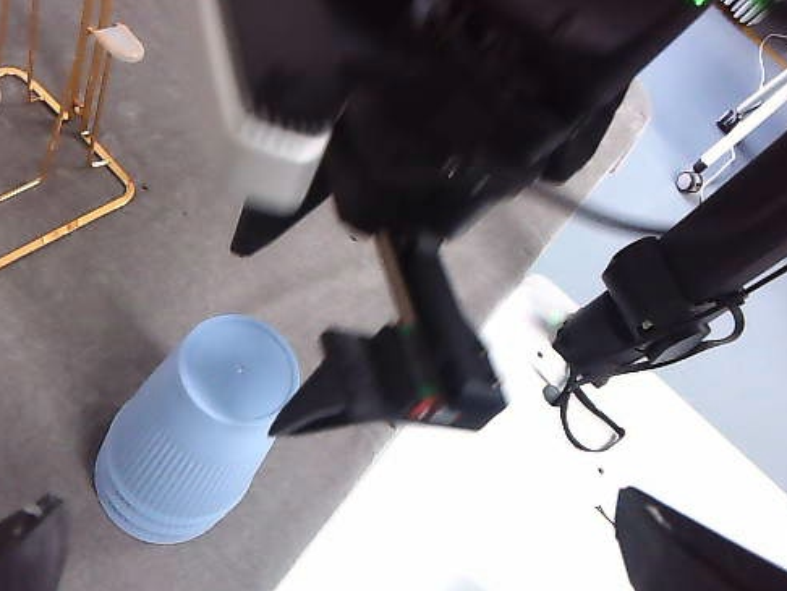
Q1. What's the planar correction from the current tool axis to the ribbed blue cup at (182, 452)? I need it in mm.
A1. left by 78 / down by 102

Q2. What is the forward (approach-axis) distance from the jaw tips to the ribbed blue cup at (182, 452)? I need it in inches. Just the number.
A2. 7.9

